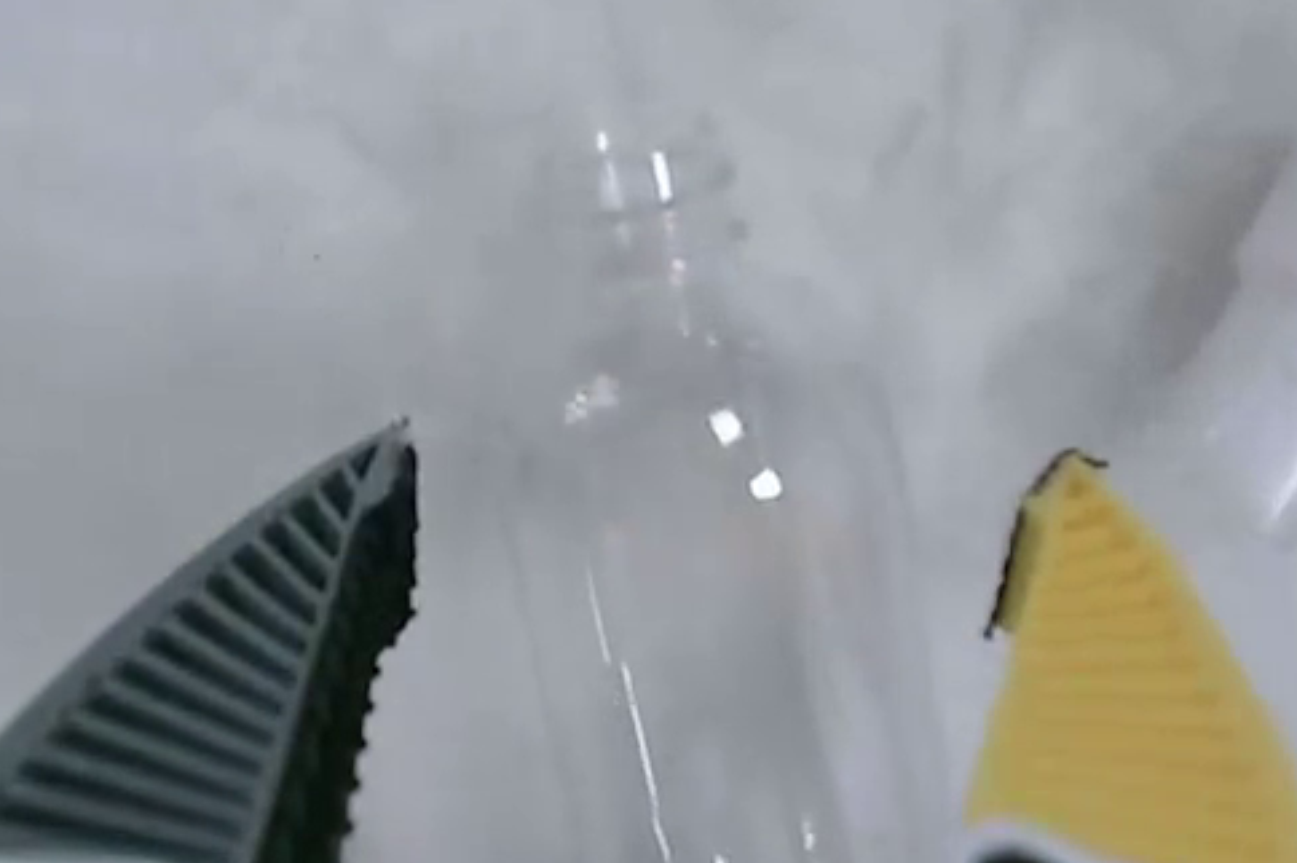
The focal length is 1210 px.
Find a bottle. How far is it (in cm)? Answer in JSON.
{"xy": [711, 545], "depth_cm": 15.4}
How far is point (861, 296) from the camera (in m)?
0.145
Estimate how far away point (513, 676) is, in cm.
16.2
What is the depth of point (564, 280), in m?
0.148
